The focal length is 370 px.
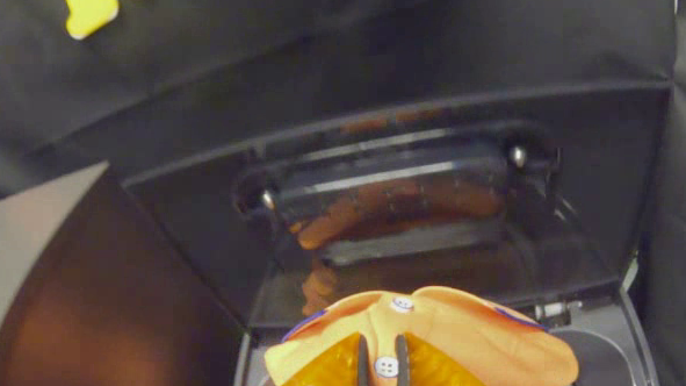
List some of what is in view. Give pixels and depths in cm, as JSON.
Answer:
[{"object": "brown panel", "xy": [98, 348], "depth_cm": 26.4}, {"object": "orange garment", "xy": [493, 348], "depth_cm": 13.4}]

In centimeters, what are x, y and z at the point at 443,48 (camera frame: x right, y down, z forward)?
(13.1, -22.4, 45.6)

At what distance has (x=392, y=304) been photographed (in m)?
0.159

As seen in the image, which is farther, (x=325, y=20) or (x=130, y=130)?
(x=130, y=130)

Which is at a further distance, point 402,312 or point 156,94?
point 156,94

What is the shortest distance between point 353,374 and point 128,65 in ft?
1.937

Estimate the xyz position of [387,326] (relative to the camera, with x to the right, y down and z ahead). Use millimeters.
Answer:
(17, 63, 146)

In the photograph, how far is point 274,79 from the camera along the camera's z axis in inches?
20.04

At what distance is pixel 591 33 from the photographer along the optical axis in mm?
396

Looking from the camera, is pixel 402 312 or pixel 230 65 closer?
pixel 402 312

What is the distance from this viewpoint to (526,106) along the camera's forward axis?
45.2cm

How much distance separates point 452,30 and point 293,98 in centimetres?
25.0

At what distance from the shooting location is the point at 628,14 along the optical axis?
1.173ft

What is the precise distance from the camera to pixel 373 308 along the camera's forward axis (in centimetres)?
15.7

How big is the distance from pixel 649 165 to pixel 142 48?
825mm

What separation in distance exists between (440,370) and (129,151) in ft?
2.253

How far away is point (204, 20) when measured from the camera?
17.18 inches

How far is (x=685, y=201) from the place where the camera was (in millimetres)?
392
